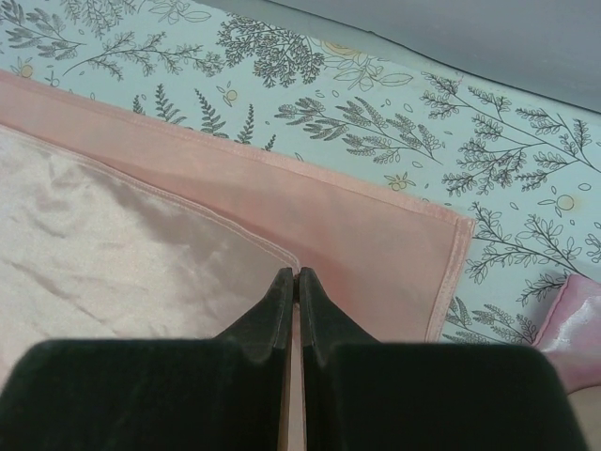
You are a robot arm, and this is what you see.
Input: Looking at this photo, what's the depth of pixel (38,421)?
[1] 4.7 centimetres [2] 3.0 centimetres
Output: [2] 3.0 centimetres
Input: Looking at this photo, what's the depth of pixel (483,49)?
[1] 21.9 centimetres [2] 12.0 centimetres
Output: [1] 21.9 centimetres
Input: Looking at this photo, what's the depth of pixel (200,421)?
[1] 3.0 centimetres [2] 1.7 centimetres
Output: [1] 3.0 centimetres
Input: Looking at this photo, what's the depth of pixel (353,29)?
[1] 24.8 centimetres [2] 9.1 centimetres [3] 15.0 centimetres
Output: [1] 24.8 centimetres
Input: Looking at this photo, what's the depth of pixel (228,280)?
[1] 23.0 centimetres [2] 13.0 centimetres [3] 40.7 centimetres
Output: [1] 23.0 centimetres
